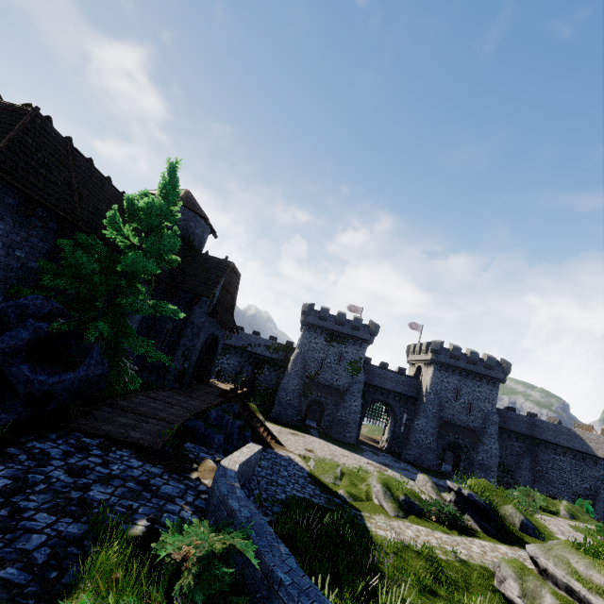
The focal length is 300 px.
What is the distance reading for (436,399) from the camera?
141 ft

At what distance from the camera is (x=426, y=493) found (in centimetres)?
1731

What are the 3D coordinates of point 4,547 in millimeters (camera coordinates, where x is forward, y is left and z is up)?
(4102, 4044, -3339)

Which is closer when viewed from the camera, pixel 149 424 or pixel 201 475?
pixel 201 475

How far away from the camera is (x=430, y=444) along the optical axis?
135 feet

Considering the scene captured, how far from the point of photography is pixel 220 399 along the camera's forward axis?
18719 millimetres

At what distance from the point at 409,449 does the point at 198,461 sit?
41029mm

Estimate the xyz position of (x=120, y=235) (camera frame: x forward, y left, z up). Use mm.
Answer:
(10516, 6326, 2317)

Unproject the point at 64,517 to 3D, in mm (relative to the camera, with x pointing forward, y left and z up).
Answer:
(4957, 3896, -3540)

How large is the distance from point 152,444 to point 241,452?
2649mm

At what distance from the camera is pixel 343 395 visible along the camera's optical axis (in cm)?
4306

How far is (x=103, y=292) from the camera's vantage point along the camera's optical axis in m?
9.98

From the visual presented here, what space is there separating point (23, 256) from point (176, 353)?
10172mm

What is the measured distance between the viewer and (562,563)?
827 centimetres

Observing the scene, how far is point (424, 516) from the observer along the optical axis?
14656 mm

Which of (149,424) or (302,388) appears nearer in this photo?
(149,424)

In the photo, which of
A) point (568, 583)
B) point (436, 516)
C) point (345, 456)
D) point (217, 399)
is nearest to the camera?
point (568, 583)

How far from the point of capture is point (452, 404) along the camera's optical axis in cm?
4316

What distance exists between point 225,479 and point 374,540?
8.34m

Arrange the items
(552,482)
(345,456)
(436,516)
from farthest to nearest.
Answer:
(552,482), (345,456), (436,516)

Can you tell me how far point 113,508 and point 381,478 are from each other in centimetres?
1429

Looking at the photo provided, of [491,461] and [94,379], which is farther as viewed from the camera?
[491,461]

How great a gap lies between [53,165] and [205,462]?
11.2 metres
